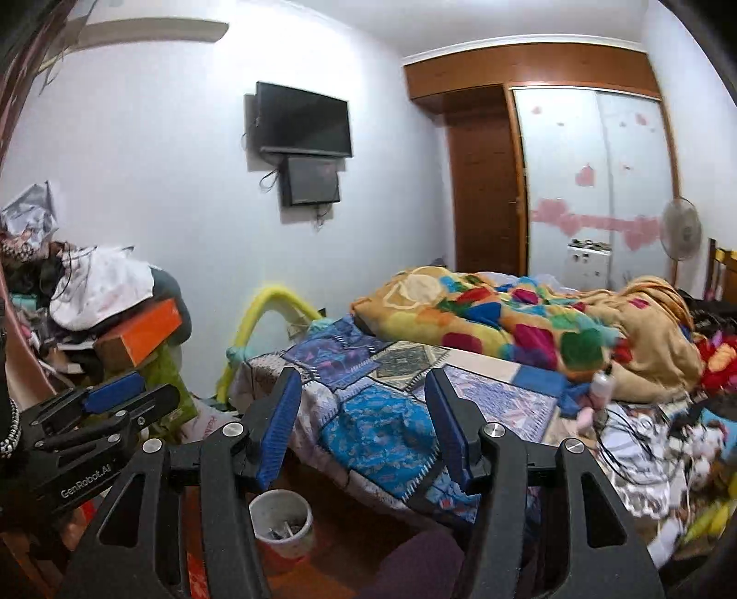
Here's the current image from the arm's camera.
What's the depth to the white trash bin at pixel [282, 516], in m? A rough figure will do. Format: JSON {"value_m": 0.68}
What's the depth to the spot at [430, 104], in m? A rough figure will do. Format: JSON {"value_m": 2.39}
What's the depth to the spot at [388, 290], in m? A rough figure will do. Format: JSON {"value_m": 1.19}
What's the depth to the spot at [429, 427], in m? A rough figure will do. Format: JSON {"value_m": 0.54}
